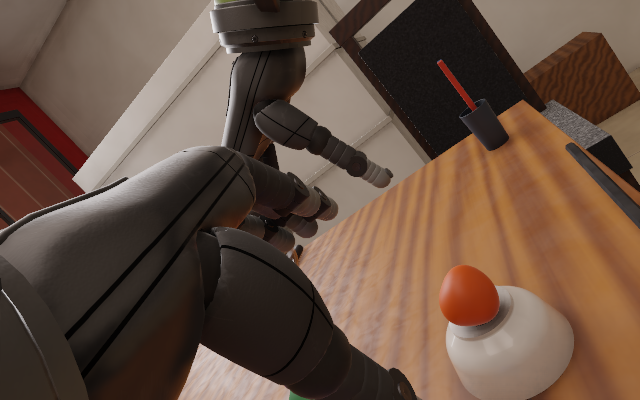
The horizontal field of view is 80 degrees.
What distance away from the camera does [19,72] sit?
130.36 inches

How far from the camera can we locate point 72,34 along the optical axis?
3.124m

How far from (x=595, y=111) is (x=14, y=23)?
392.1cm

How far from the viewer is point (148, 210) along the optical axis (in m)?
0.070

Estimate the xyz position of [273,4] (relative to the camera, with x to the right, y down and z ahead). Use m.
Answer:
(-0.024, -0.102, 0.200)

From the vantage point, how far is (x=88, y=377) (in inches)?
1.88

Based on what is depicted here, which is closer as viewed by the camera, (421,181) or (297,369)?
(297,369)

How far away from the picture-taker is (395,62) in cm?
139.9

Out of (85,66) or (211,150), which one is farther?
(85,66)

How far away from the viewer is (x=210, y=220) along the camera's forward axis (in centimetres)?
8.4

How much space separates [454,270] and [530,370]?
0.093 metres

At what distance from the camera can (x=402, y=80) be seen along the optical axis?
1.419 m

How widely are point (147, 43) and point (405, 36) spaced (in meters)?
2.425

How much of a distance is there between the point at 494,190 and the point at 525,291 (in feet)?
1.002

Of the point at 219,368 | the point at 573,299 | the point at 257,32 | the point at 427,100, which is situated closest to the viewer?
the point at 257,32

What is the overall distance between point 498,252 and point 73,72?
12.547 feet

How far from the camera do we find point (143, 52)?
3038mm

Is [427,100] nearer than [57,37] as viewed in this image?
Yes

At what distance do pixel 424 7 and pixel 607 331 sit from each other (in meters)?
1.267

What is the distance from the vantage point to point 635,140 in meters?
1.768

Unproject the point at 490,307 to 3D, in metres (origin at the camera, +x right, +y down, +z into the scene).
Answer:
(0.138, 0.087, 0.308)

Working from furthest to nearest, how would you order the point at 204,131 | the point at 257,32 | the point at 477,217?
1. the point at 204,131
2. the point at 477,217
3. the point at 257,32

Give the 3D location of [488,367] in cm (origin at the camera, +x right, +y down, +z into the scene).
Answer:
(13.7, 13.6, 30.9)
